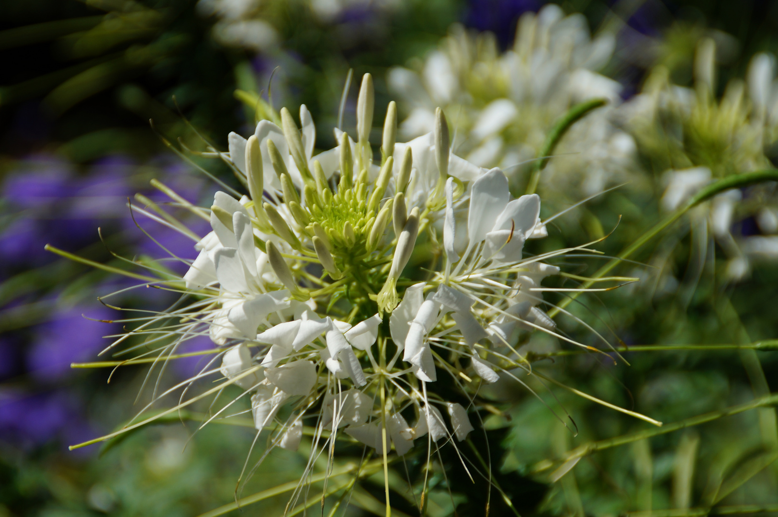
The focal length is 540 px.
Judging by the image, how wide do you think the cleome flower head at (355, 288) is? Report lengths in centimeters. Answer: Somewhere near 14.8 cm.
Please estimate the real-world length of the white petal at (450, 224), taking its longest visible dimension. Report lengths in centimeters. Answer: Maybe 2.2 cm.
Distance between the cleome flower head at (355, 288) and the white petal at (450, 224) please
Report lengths in centimeters. Answer: About 4.6 cm.
